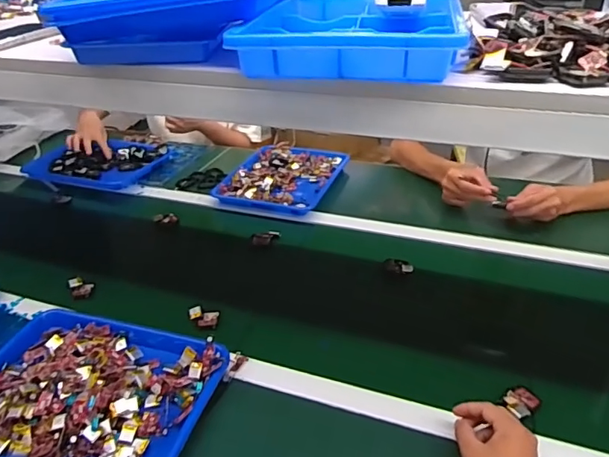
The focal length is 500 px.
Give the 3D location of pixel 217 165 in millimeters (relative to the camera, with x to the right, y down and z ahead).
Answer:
(-226, -163, 1295)

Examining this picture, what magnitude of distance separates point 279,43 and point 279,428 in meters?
0.449

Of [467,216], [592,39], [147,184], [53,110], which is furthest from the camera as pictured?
[53,110]

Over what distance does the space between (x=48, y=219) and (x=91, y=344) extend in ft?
1.633

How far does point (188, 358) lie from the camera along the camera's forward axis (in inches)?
27.11

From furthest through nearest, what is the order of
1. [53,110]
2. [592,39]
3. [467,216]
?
[53,110] → [467,216] → [592,39]

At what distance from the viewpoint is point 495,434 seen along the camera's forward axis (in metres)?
0.542

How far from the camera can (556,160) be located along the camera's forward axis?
4.078ft

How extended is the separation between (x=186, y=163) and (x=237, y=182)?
0.686ft

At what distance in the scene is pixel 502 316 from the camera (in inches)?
50.29

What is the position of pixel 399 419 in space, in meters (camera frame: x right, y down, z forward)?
(0.117, 0.237, 0.630)

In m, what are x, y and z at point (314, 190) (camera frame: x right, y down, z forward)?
(0.021, -0.086, 1.128)

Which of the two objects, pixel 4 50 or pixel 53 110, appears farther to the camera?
pixel 53 110

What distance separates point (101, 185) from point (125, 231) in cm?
12.1

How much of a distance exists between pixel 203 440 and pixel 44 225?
712 mm

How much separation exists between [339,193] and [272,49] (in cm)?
69.0

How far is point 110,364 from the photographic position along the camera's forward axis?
673 mm

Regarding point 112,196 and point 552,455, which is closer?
point 552,455

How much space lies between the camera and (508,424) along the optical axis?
1.782ft

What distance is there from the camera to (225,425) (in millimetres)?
617

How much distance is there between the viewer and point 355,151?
2615 mm

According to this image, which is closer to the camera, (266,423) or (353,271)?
(266,423)

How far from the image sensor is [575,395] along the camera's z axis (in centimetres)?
104.2
